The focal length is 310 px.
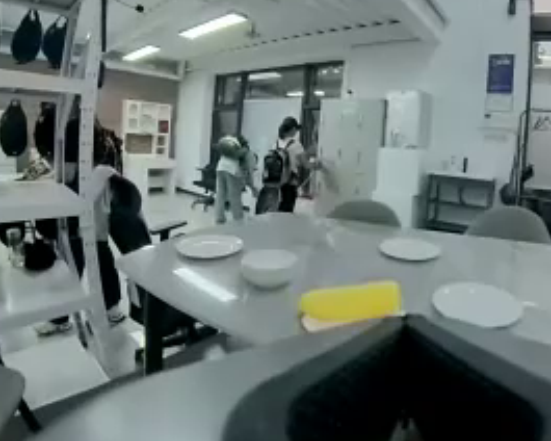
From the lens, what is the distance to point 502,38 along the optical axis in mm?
2404

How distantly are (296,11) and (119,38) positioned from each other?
2884mm

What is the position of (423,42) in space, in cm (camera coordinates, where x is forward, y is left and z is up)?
(308.4, -164.8, 215.5)

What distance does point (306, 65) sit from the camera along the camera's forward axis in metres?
4.493

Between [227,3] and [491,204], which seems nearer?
[491,204]

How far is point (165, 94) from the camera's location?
225.24 inches

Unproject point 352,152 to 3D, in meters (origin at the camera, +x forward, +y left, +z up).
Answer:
(3.563, -0.870, 0.788)

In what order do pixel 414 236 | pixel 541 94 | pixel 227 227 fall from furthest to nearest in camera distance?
pixel 541 94
pixel 227 227
pixel 414 236

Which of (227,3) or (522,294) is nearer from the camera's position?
(522,294)

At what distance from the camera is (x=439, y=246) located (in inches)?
30.35

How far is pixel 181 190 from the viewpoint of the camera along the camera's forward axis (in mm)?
6209

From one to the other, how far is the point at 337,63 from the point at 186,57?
9.916ft

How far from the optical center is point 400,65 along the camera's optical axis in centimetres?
335.5

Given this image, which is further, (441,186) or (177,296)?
(441,186)

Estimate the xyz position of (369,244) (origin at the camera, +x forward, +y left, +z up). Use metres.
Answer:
(0.817, -0.241, -0.068)

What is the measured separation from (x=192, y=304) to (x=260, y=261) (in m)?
0.143

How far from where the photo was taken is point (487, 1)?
241.7cm

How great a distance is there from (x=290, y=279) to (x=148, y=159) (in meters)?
5.590

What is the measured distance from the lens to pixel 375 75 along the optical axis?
11.892 feet

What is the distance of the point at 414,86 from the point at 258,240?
3333 millimetres

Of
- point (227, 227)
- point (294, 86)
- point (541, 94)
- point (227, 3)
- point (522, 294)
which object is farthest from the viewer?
point (294, 86)

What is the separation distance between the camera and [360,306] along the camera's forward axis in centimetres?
47.5

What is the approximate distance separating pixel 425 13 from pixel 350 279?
126.97 inches
